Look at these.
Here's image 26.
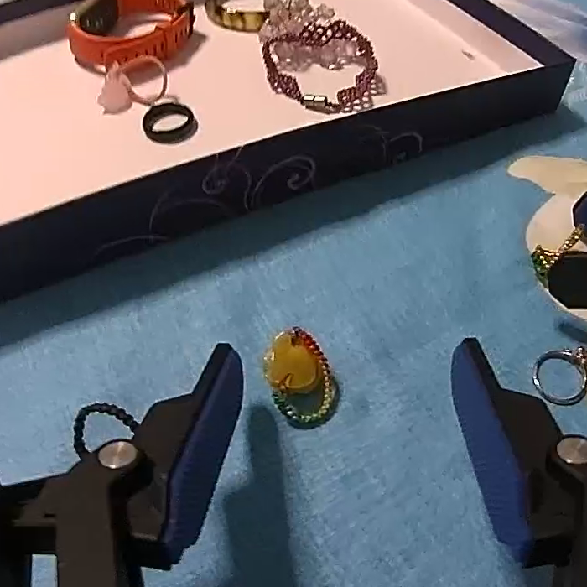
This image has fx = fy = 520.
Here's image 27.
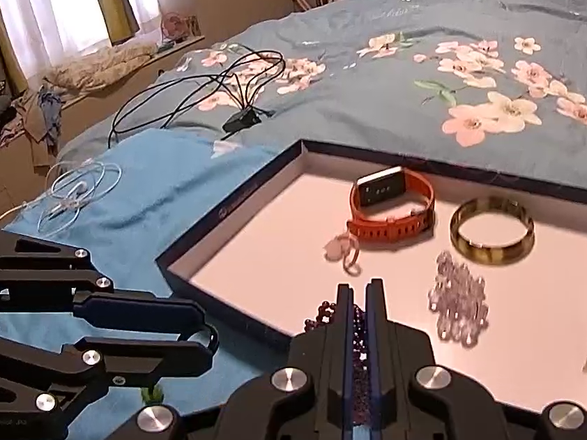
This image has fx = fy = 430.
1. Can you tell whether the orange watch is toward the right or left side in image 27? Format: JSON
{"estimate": "right"}
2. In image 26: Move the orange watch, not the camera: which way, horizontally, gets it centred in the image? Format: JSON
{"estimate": "right"}
